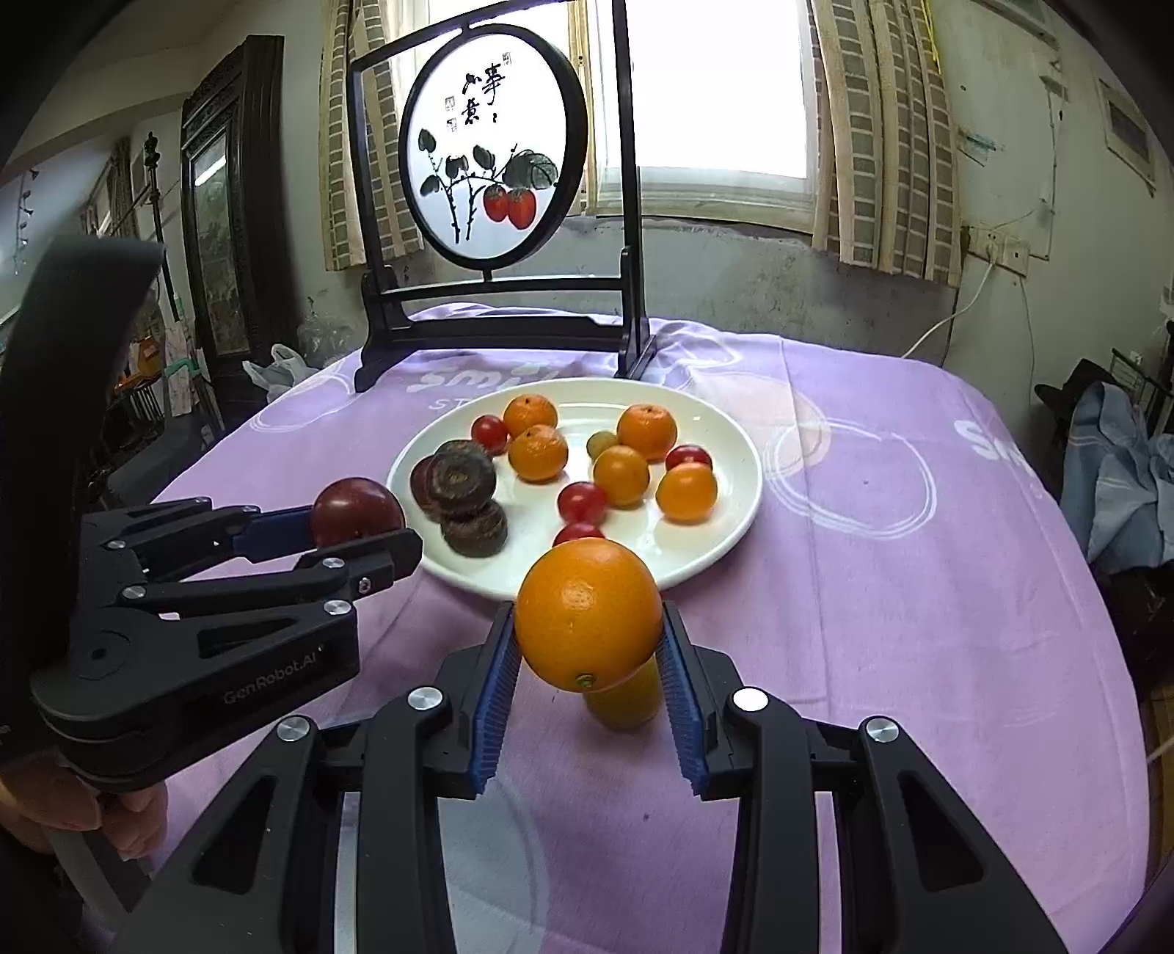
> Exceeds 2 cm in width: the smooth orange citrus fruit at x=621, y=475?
yep
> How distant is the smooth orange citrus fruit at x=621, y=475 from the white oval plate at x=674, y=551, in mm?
approx. 59 mm
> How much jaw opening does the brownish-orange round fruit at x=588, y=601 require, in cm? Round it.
approx. 3 cm
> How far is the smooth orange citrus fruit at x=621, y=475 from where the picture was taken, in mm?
approx. 284 mm
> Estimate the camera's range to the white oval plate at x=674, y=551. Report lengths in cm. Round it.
approx. 26 cm
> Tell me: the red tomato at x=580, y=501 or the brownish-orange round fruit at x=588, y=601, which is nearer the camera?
the brownish-orange round fruit
